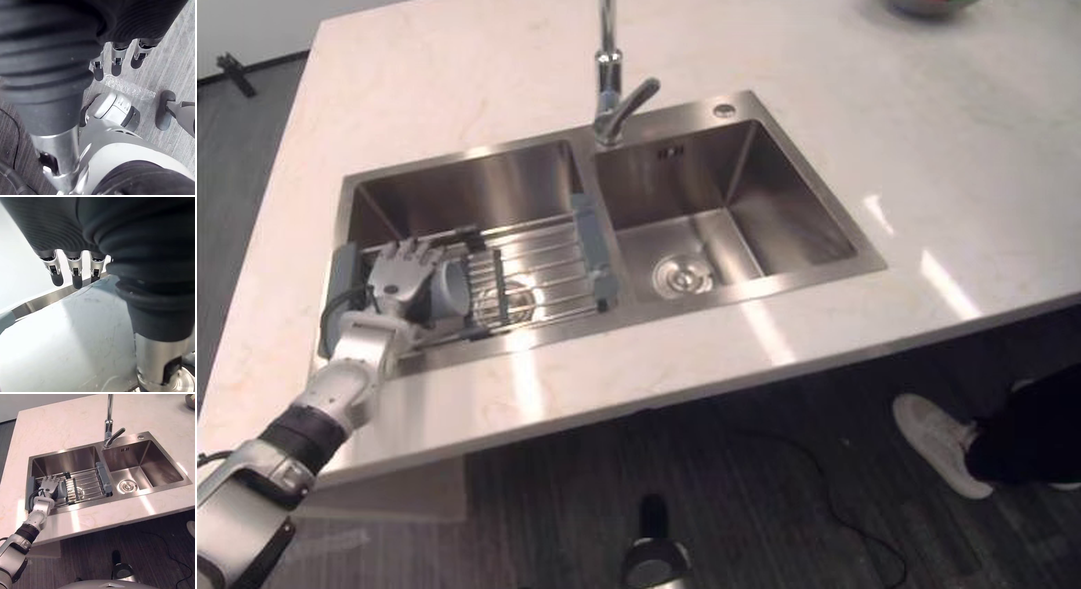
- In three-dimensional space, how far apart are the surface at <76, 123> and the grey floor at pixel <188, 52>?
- 78.6 cm or so.
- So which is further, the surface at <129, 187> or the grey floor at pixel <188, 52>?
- The grey floor at pixel <188, 52>, I'd say.
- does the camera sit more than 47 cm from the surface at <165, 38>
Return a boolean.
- true
